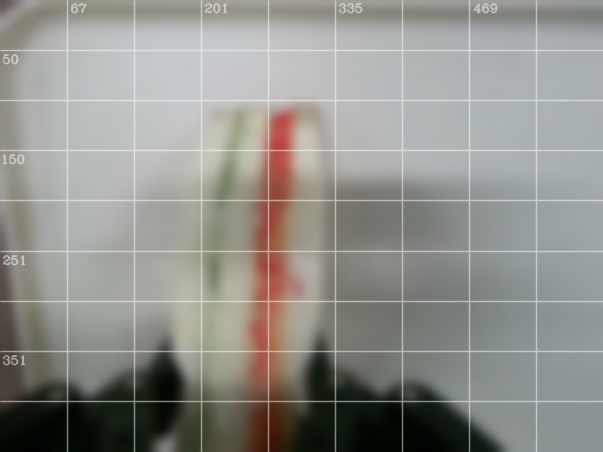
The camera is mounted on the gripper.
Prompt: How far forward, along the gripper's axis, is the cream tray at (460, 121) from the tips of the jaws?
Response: Around 34 millimetres forward.

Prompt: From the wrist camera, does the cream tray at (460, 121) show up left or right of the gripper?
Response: The answer is right.

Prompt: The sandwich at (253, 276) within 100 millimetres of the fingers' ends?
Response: yes

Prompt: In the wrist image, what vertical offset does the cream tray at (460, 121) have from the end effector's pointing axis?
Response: It's 93 millimetres up.

